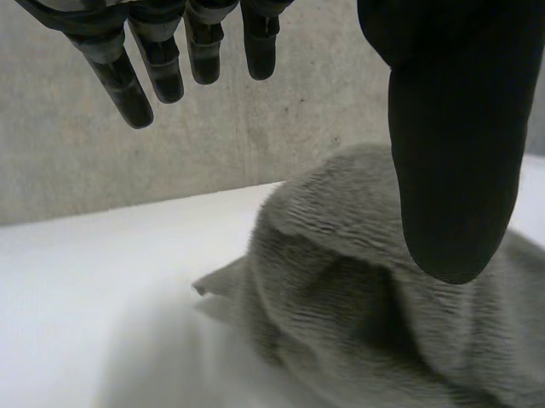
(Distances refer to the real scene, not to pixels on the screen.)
- Can you measure the spot at (215, 156) to the spot at (55, 351)?
- 47.7 centimeters.
- From the camera's viewpoint, is the spot at (122, 331) closer in than the spot at (209, 223)? (yes/no)
- Yes.
- I'd like the distance from the camera to the spot at (120, 268).
- 39.9 centimeters.
- how far the spot at (83, 246) from the spot at (120, 268)
- 11.6 centimeters.
- From where this photo was taken, how far away is the spot at (83, 246)?
- 47.4 centimeters.
- i need the depth for the spot at (215, 156)
- 68.6 centimeters.
- Distance from the spot at (122, 331) to the spot at (91, 375)?
- 4.6 centimeters.
- Would the spot at (91, 375) be more than 10 centimeters from the camera in this shot? (yes/no)
- Yes.
